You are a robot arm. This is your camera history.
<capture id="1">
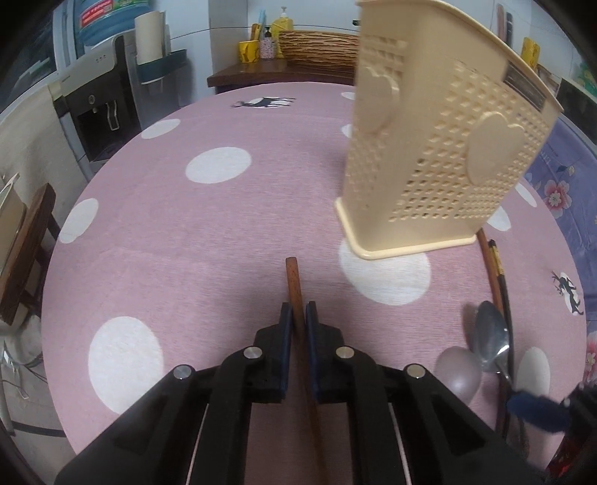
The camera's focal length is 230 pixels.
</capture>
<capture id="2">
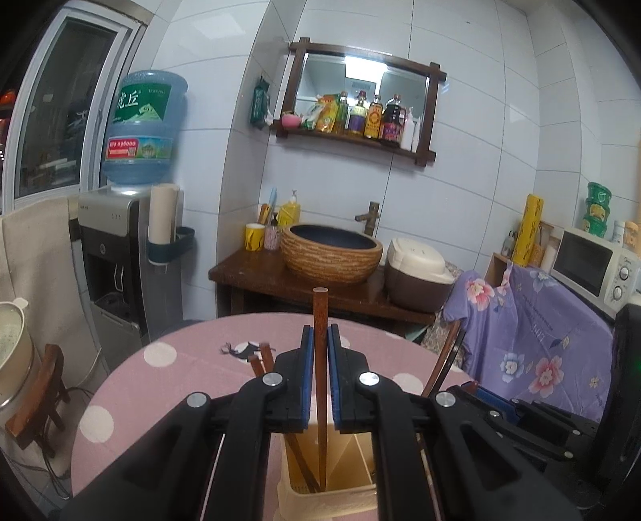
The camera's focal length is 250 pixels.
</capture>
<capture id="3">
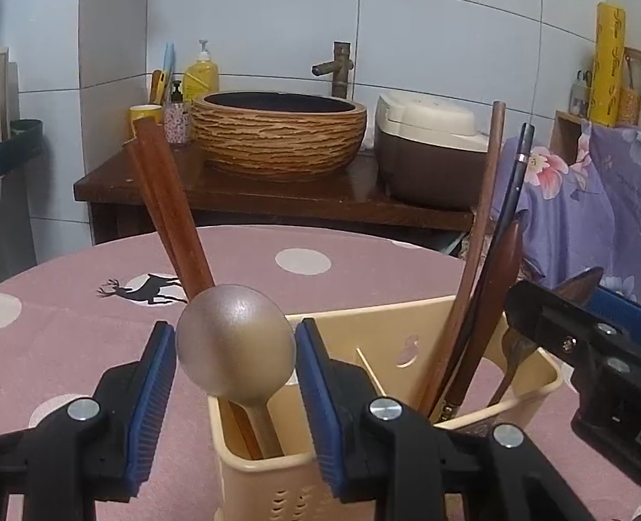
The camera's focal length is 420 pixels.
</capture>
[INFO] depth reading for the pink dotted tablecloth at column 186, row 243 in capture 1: 157 millimetres.
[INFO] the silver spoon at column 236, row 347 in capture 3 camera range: 119 millimetres.
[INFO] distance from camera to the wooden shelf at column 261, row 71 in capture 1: 544 millimetres.
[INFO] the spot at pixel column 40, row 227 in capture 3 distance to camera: 807 millimetres.
